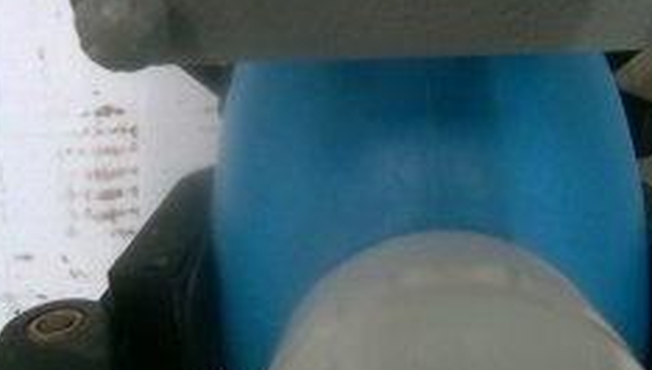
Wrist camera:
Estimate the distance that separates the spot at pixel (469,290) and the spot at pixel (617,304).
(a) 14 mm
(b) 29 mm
b
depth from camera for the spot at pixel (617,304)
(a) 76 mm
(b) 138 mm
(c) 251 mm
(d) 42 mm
a
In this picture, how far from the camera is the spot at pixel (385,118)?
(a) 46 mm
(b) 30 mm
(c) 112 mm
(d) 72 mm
d
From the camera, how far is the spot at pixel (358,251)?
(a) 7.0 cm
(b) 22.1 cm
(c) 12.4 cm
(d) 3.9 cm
a
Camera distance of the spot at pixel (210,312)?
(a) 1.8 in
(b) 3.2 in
b
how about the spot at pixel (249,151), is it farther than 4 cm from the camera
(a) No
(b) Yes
b
